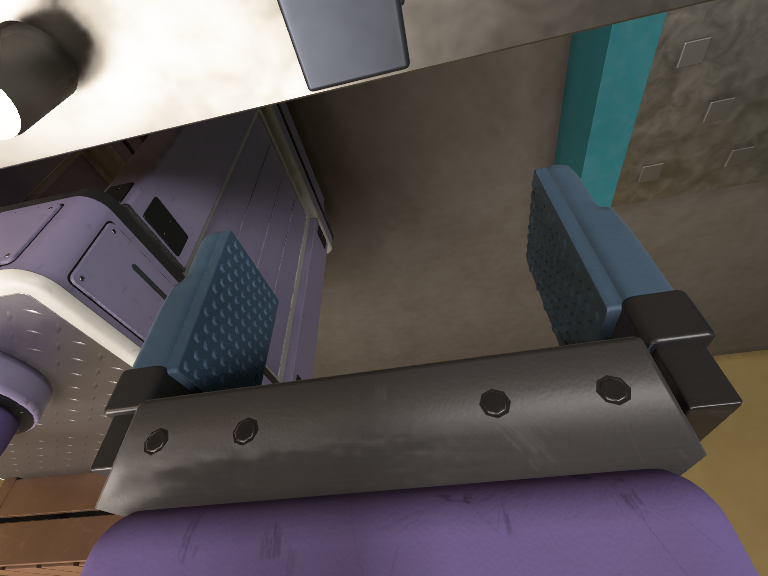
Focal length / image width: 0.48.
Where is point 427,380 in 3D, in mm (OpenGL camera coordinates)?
(8, -16, -66)

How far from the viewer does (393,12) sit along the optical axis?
0.191 meters

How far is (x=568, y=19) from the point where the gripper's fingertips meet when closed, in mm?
271

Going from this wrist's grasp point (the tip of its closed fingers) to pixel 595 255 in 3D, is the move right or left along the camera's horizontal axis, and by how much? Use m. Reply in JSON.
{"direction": "right", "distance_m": 0.046}

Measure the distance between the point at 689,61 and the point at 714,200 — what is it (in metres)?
0.768

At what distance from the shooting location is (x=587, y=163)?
3.518 ft

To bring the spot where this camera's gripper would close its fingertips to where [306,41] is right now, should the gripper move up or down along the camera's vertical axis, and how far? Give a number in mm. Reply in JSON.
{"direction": "up", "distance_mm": 115}

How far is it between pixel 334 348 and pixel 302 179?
1241 millimetres

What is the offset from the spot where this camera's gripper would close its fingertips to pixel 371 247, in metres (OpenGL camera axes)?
(-0.053, 0.155, -1.462)

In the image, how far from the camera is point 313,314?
104.8 centimetres

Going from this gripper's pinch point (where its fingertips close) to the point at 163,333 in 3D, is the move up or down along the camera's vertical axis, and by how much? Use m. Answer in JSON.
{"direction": "down", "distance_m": 0.026}

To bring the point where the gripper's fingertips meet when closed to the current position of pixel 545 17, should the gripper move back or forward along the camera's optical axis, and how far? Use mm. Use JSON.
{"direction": "forward", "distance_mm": 147}

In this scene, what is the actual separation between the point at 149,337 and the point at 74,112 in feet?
1.122

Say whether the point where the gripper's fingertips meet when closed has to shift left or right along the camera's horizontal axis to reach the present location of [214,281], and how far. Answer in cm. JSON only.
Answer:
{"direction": "left", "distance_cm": 5.0}

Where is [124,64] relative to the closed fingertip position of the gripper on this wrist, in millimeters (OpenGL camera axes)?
(-202, 159, -165)

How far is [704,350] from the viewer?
0.217ft

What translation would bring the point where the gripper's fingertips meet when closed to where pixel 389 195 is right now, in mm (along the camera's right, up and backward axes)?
(20, 326, -1269)

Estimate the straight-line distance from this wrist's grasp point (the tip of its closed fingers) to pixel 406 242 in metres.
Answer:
1.458

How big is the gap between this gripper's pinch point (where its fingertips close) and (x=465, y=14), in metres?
0.241

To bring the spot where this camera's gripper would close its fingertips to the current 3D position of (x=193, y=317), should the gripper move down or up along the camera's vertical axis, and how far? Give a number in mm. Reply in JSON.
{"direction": "down", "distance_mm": 23}
